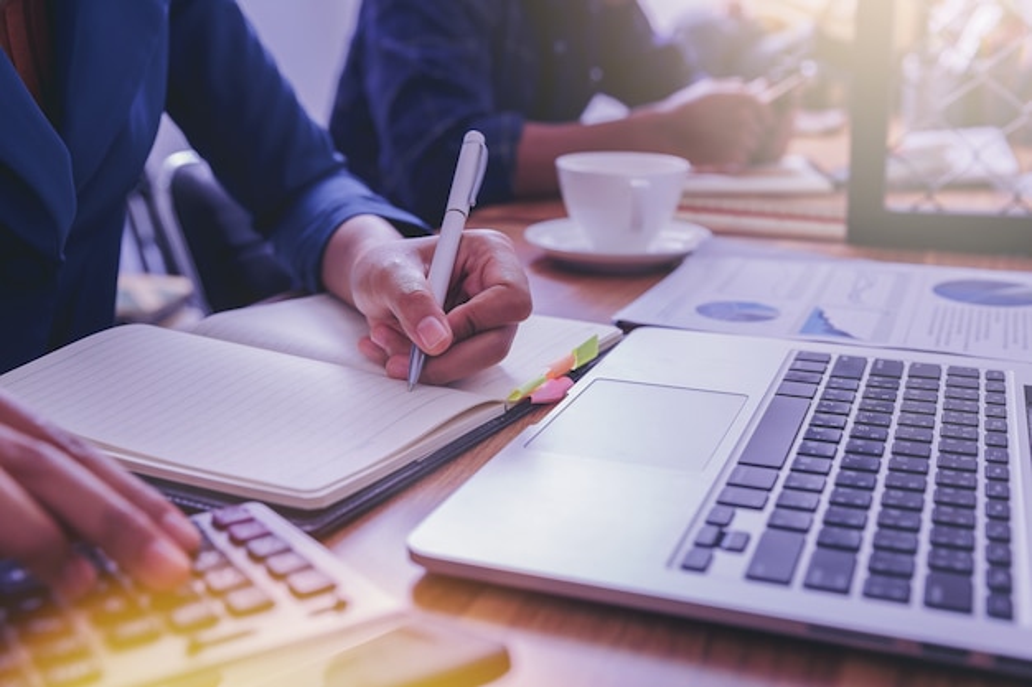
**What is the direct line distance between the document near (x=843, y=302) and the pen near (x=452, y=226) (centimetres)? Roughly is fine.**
25 centimetres

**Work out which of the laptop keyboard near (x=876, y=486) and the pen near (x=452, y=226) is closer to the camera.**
the laptop keyboard

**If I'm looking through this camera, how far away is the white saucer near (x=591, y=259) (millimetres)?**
1030 millimetres

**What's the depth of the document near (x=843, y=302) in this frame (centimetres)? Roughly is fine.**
93 centimetres

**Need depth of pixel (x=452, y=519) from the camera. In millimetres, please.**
651 millimetres

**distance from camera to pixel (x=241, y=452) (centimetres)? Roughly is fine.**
70 centimetres

